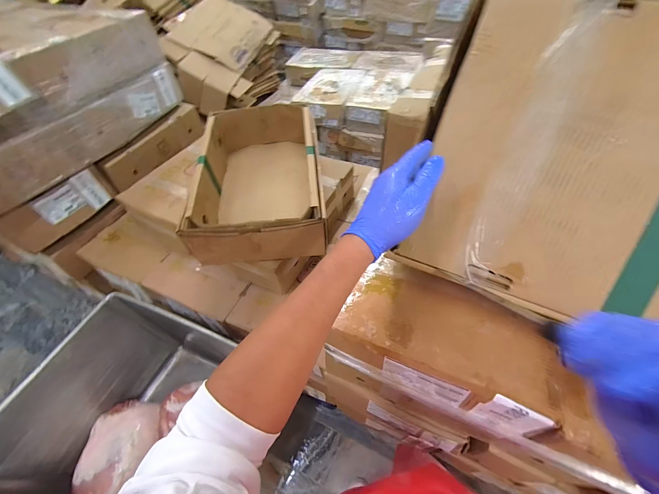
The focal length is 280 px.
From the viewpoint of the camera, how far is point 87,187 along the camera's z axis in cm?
114.1

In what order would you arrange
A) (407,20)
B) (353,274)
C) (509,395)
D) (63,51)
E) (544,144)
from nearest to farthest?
(353,274) → (544,144) → (509,395) → (63,51) → (407,20)

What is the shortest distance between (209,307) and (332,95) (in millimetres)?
1594

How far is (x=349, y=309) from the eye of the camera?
0.53m

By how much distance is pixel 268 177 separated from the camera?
3.341 feet

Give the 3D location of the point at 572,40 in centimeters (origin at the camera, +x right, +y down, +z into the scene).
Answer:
(28.9, -24.6, 33.6)

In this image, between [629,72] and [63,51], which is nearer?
[629,72]

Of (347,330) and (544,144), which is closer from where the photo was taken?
(544,144)

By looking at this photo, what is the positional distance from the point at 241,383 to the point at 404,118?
1.899 ft

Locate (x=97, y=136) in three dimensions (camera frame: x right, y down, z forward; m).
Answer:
(-0.914, -0.434, 1.114)

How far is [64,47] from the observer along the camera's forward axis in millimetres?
937

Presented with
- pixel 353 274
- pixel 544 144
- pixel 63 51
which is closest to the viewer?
pixel 353 274

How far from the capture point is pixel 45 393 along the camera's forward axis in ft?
3.08

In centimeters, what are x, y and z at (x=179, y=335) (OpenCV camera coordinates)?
(-73.5, 43.3, 138.5)

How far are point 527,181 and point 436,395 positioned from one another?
15.25 inches

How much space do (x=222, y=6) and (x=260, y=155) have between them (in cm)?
158.7

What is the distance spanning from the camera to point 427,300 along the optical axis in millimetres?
517

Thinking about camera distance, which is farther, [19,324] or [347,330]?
[19,324]

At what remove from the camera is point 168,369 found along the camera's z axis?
137.1 centimetres

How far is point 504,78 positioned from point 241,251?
71.6cm

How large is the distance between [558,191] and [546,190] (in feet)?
0.04

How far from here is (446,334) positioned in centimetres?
48.4

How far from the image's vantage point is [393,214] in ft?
0.99
